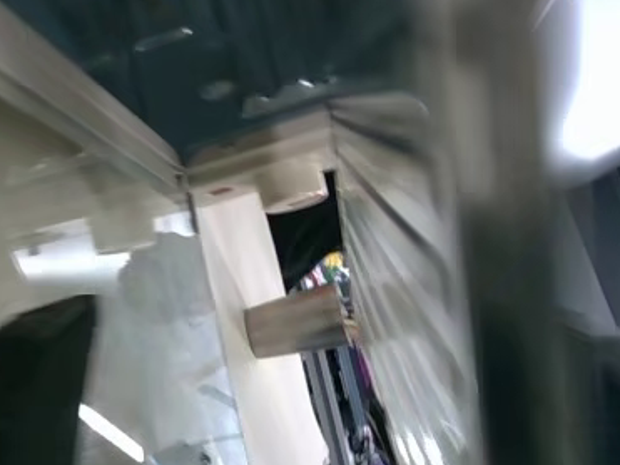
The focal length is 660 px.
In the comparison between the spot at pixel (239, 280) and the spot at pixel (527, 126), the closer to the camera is the spot at pixel (527, 126).
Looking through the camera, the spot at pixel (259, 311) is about 57.1 cm away.
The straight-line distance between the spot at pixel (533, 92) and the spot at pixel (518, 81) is 0.2 cm.
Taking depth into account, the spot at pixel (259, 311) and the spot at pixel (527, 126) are 50.7 cm apart.
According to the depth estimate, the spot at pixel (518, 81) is 7.5 cm from the camera.
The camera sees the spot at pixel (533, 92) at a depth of 7.5 cm.
